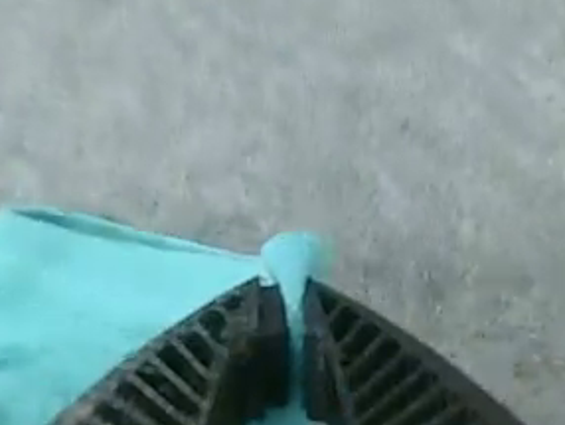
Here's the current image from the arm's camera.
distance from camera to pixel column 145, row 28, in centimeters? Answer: 22.7 cm
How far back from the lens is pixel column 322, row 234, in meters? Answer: 0.213 m
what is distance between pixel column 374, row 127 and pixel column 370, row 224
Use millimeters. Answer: 25 mm
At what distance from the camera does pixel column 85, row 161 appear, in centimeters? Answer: 21.7 cm
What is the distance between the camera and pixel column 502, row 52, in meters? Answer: 0.227 m
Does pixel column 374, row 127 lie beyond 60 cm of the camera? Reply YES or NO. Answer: NO
